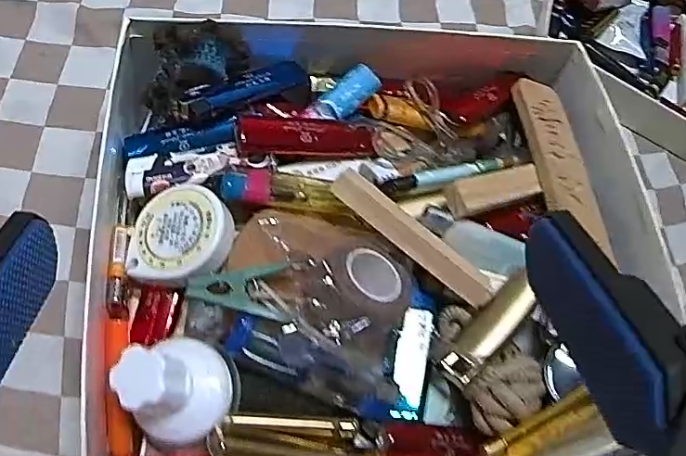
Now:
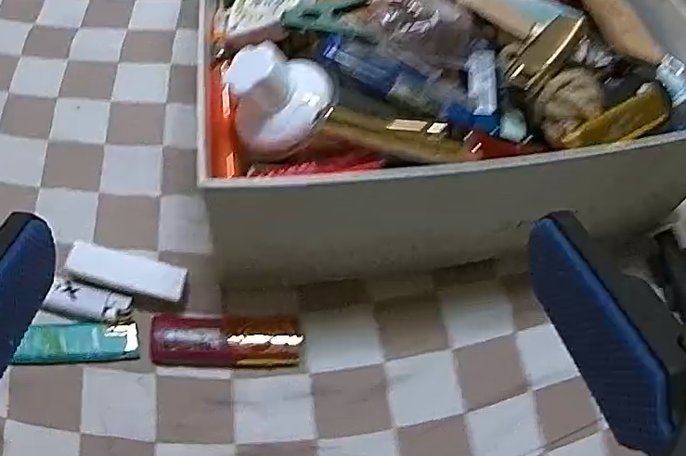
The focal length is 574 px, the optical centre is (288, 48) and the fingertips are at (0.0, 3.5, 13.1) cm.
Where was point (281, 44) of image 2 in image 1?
[186, 297]
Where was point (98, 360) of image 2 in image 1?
out of view
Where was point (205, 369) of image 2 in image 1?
out of view
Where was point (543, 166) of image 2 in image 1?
out of view
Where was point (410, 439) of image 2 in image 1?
out of view
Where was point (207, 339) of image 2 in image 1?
out of view
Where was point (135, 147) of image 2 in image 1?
[33, 336]
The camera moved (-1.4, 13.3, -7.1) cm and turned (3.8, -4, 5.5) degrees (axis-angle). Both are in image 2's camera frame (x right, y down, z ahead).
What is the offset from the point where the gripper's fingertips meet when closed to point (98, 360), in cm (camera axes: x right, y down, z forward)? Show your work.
Match in image 1: out of view, so can't triangulate
Depth by eye ~ 24.3 cm
Right of the camera ~ -9.4 cm
Down from the camera ~ 15.5 cm
Offset = (right, down, depth) - fingertips = (-9.4, 15.5, 24.3) - (0.0, 3.5, 13.1) = (-9.4, 12.0, 11.2) cm
Is that point where the fingertips would close? no
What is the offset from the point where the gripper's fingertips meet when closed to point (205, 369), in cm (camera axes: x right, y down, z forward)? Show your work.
Match in image 1: out of view, so can't triangulate
Depth by eye ~ 25.0 cm
Right of the camera ~ -4.1 cm
Down from the camera ~ 15.9 cm
Offset = (right, down, depth) - fingertips = (-4.1, 15.9, 25.0) - (0.0, 3.5, 13.1) = (-4.1, 12.4, 11.9) cm
Is that point where the fingertips would close? no
